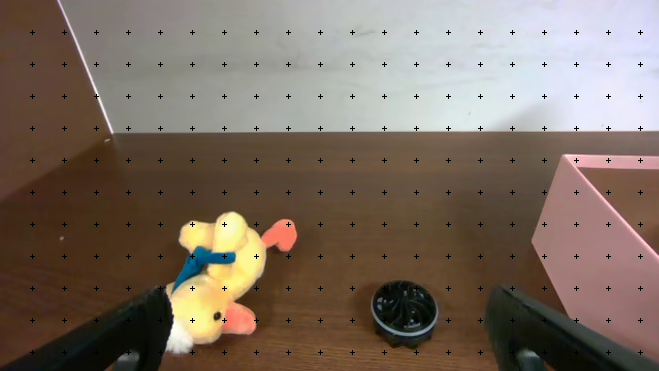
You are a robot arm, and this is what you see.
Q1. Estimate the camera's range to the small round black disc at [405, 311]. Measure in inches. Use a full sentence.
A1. Looking through the camera, the small round black disc at [405, 311] is about 10.3 in away.

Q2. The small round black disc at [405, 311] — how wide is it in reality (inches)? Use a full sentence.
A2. For the small round black disc at [405, 311], the width is 2.0 in.

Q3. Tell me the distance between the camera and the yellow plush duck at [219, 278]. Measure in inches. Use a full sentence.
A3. The image puts the yellow plush duck at [219, 278] at a depth of 10.6 in.

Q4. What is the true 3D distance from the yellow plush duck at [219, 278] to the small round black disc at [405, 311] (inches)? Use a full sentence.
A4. The Euclidean distance from the yellow plush duck at [219, 278] to the small round black disc at [405, 311] measures 5.9 in.

